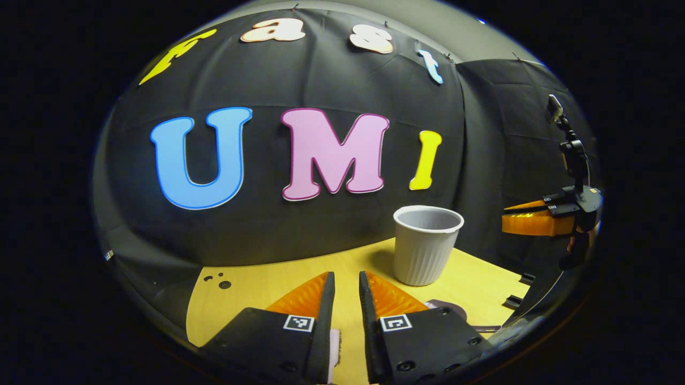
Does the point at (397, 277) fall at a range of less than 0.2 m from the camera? No.
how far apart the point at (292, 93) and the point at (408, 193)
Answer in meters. 0.588
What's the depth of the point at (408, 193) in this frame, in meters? 0.671
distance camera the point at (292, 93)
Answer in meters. 0.364
